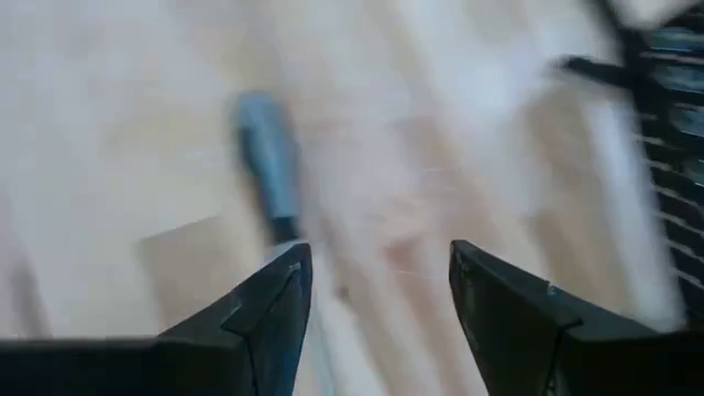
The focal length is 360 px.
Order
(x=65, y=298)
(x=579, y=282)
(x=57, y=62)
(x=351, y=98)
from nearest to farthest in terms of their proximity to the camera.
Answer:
(x=65, y=298), (x=57, y=62), (x=351, y=98), (x=579, y=282)

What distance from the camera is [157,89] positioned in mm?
213

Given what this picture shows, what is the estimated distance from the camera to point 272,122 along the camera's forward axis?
0.743ft

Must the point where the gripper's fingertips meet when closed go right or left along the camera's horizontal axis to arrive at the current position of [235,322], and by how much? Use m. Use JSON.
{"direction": "left", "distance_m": 0.030}

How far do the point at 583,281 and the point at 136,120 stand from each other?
353 millimetres

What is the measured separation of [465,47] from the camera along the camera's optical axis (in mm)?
332

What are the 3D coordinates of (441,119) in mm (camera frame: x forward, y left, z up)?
(293, -75, 62)

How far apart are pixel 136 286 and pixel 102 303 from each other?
0.051ft

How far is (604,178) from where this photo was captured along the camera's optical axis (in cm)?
35.3

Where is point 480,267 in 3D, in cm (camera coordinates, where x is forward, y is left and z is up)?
(8.7, -3.2, -1.8)

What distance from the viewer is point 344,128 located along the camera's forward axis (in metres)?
0.255

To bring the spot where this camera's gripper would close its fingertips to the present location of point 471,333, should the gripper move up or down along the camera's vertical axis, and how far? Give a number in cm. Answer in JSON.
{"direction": "down", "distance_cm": 1.8}

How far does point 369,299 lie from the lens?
224mm

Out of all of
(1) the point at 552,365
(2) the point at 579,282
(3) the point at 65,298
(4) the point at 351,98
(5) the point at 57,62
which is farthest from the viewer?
(2) the point at 579,282

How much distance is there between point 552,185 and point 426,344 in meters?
0.192

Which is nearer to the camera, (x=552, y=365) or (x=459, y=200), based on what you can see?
(x=552, y=365)

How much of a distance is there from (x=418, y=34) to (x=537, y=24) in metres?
0.171

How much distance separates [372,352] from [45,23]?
267 mm

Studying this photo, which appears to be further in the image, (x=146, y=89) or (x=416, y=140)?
(x=416, y=140)

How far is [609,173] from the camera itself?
1.175ft

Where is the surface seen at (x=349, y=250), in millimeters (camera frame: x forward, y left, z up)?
(229, 1, -35)

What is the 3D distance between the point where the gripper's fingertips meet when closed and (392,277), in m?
0.132

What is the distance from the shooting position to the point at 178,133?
0.211 m

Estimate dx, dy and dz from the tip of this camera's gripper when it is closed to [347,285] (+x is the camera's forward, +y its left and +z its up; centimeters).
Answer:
(11.3, 1.3, -3.7)

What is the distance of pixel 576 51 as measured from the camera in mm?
403

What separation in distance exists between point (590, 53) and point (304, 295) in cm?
47.5

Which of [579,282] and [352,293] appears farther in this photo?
[579,282]
